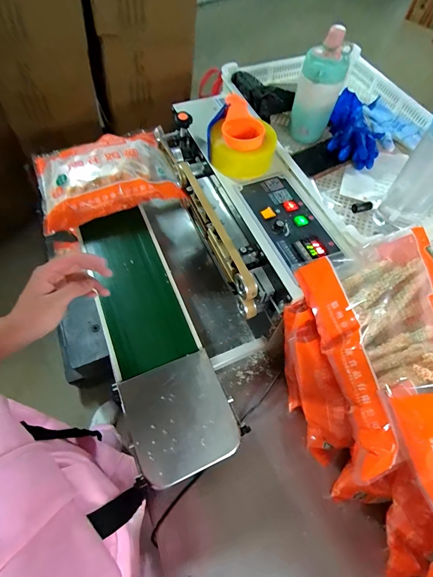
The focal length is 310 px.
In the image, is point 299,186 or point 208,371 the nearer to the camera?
point 208,371

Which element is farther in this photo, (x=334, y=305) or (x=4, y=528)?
(x=334, y=305)

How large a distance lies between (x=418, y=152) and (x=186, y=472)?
0.587 metres

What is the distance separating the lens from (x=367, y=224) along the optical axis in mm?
582

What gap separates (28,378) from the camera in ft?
3.972

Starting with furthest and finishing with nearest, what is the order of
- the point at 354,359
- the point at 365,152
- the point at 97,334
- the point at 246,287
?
the point at 97,334
the point at 365,152
the point at 246,287
the point at 354,359

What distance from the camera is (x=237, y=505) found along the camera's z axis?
21.58 inches

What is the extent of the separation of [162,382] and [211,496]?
24.7cm

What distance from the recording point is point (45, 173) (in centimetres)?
63.2

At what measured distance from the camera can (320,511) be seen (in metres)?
0.541

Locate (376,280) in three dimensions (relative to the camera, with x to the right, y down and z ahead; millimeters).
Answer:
(238, -13, 455)

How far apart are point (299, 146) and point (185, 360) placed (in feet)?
1.731

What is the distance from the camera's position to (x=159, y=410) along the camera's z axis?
18.71 inches

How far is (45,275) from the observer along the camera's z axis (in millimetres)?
393

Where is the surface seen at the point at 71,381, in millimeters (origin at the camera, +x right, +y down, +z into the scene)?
(-609, 389, 1285)

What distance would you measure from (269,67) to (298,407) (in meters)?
0.835

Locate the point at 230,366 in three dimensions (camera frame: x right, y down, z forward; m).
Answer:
(0.030, 0.171, 0.669)

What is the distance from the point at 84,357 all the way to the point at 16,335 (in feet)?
2.644

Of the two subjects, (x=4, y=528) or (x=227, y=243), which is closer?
(x=4, y=528)

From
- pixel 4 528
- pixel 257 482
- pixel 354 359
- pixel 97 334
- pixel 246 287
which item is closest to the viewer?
pixel 4 528

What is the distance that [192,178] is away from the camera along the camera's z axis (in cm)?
60.9

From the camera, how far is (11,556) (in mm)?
191

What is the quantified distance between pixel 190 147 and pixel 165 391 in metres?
0.507
